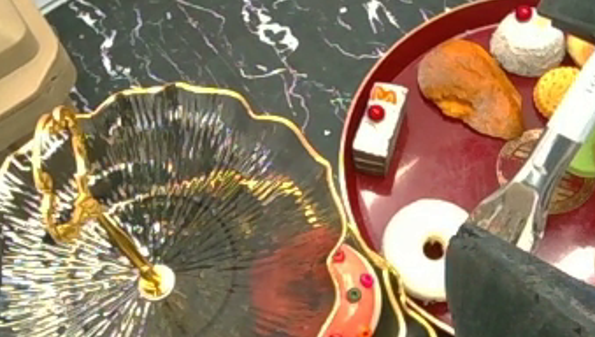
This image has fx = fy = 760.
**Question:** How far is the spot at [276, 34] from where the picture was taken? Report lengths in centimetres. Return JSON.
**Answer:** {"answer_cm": 67.9}

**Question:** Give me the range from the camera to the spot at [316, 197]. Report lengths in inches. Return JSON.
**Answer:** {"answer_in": 12.4}

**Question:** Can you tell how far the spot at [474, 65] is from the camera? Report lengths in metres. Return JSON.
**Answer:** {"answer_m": 0.606}

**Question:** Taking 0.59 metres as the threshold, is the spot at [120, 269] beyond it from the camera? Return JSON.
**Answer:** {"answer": false}

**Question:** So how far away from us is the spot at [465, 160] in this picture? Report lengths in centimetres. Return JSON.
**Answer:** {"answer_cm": 59.3}

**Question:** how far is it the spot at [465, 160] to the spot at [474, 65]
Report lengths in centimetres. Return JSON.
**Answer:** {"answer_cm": 7.6}

